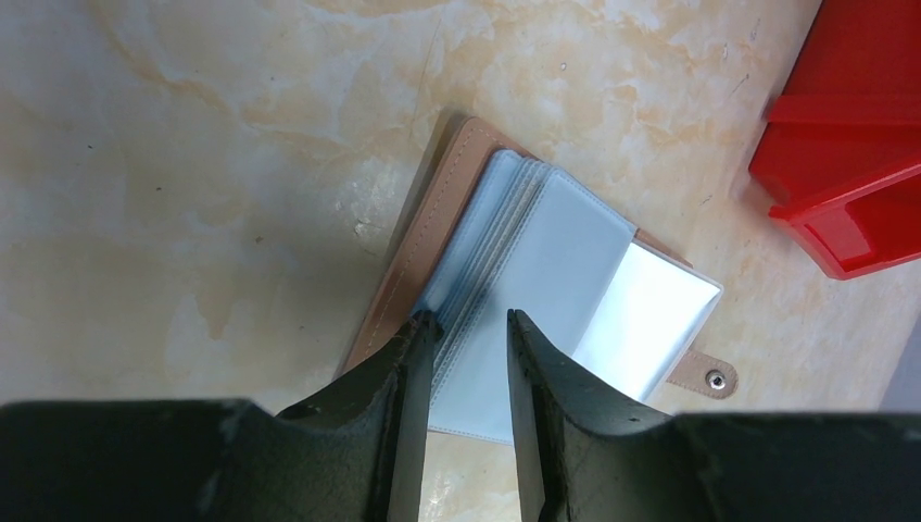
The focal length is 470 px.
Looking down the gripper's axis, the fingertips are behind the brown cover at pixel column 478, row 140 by 1.5 inches.
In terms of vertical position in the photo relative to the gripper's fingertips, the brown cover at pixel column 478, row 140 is further up.
